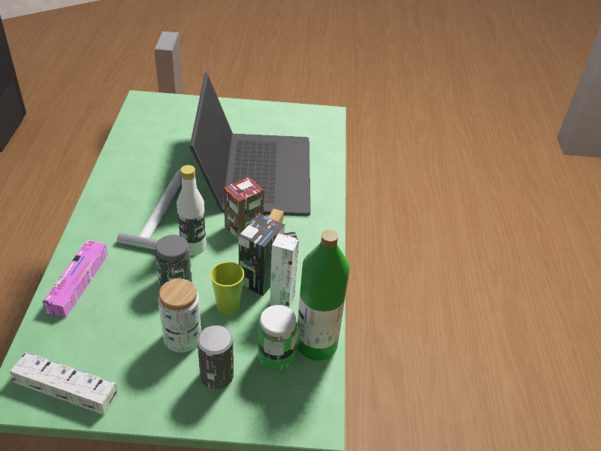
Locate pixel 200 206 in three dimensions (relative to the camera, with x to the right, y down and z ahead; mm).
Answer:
(-220, -42, 1451)

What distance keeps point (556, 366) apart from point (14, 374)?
6.062 ft

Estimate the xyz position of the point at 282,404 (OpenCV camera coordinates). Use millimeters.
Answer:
(-35, 342, 1258)

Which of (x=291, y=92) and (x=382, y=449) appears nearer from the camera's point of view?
(x=382, y=449)

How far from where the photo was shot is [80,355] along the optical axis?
1.313 metres

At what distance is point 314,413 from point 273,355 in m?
0.135

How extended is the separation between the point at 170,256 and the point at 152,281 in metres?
0.136

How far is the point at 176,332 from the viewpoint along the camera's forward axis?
128.1 cm

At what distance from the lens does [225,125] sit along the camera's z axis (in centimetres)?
182.2

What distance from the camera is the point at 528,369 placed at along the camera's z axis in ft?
7.653

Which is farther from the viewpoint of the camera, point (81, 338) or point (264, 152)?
point (264, 152)

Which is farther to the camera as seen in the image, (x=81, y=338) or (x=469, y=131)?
(x=469, y=131)

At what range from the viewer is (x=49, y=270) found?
147.4cm

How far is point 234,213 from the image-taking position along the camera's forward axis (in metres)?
1.538

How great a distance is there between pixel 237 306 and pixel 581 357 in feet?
5.068

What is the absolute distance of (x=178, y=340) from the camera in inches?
51.06

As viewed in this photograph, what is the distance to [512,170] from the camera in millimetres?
3196
